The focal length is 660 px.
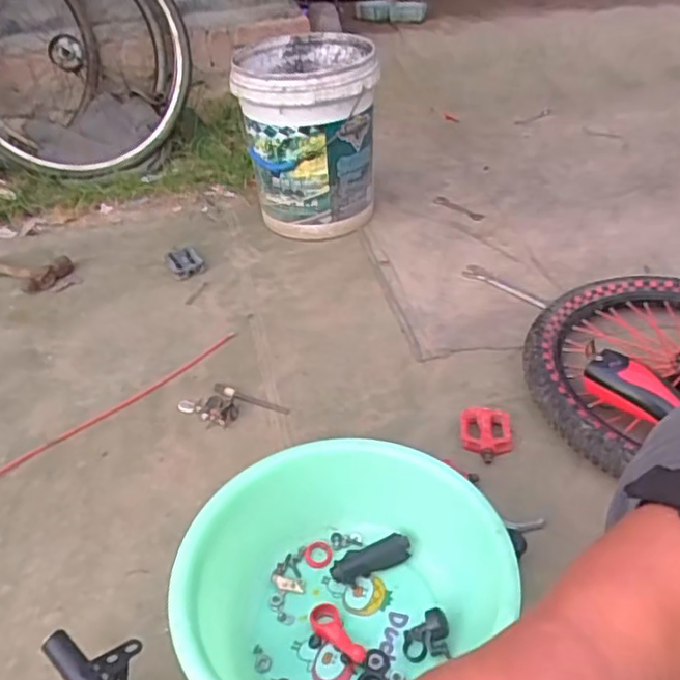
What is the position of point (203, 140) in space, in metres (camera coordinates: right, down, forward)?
(-0.394, -0.577, 1.900)

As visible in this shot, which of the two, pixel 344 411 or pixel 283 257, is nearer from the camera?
pixel 344 411

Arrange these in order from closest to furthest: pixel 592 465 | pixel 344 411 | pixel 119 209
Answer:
pixel 592 465, pixel 344 411, pixel 119 209

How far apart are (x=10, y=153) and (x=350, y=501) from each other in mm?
1444

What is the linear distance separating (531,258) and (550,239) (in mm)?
110

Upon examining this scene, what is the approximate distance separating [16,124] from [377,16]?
144.8 centimetres

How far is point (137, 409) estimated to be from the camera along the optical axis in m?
1.05

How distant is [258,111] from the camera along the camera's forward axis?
132.4cm

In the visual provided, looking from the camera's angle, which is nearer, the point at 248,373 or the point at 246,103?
the point at 248,373

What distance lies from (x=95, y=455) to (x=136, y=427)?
0.07 meters

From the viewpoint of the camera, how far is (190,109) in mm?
2093

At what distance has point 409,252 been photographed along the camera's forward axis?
1417 millimetres

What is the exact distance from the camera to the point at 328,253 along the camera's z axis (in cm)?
143.2

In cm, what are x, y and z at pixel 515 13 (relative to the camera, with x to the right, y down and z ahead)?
(58.4, -108.4, 218.5)

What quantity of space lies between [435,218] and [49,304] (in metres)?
0.86

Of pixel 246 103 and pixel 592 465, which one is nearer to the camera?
pixel 592 465

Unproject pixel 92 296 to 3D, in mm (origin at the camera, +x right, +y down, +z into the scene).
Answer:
(-510, -89, 1357)

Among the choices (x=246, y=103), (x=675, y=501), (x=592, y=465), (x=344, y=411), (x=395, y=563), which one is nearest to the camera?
(x=675, y=501)

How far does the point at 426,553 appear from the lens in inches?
30.95

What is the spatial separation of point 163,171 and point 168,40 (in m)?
0.39

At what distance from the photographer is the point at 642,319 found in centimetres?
113.6

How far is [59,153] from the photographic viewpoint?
5.990 feet

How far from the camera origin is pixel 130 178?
5.672 ft
